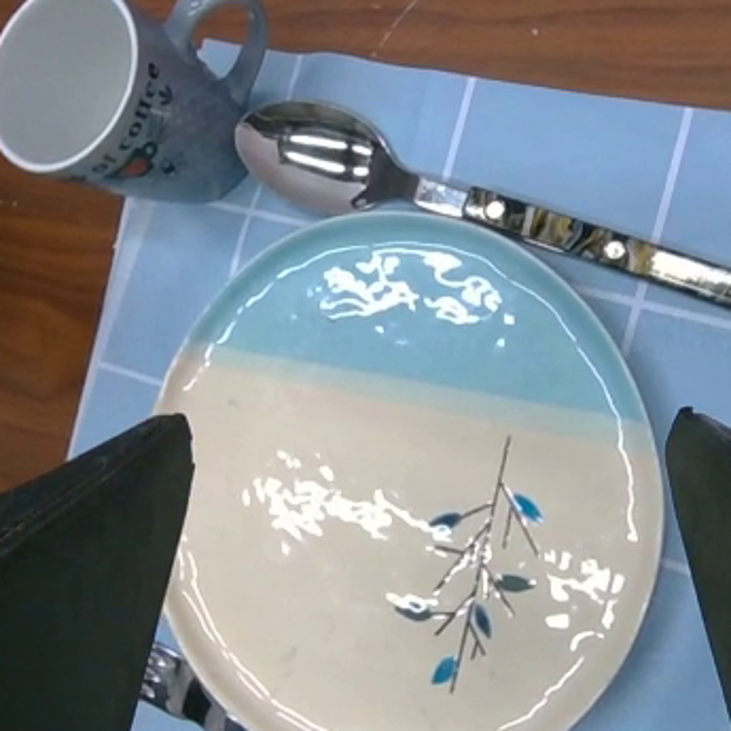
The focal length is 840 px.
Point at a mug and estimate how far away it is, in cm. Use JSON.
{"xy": [94, 100], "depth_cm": 30.7}
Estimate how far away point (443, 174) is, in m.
0.320
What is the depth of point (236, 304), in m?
0.343
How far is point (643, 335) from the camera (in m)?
0.285
